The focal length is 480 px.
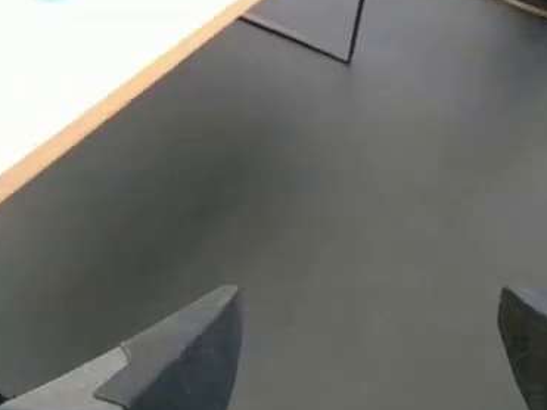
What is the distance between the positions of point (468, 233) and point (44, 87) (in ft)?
0.936

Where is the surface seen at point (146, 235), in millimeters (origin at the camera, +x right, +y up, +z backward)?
(-85, -21, -334)

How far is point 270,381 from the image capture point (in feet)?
0.898

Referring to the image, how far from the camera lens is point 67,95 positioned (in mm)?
200

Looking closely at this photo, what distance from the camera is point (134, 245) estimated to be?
0.329 metres

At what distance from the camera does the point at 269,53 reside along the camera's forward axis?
470 millimetres

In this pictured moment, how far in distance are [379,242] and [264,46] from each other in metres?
0.244

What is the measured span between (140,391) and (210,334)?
0.023 meters

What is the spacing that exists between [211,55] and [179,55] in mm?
238

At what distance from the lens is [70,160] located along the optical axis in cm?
37.4

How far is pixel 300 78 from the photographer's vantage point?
17.67 inches

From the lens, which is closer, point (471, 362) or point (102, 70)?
point (102, 70)

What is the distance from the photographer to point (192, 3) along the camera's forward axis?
246 mm

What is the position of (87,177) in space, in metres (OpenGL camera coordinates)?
(-0.134, 0.019, -0.363)

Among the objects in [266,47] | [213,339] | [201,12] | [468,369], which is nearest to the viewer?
[213,339]

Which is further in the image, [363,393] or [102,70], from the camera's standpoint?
[363,393]

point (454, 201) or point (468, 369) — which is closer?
point (468, 369)

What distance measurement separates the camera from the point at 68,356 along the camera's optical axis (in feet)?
0.920

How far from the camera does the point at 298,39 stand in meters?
0.484

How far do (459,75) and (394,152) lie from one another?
13.9 centimetres

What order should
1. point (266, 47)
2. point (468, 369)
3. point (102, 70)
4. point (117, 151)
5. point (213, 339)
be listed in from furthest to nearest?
point (266, 47) → point (117, 151) → point (468, 369) → point (102, 70) → point (213, 339)

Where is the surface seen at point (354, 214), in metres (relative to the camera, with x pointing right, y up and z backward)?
(0.061, -0.007, -0.352)

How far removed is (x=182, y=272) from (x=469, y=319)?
192mm
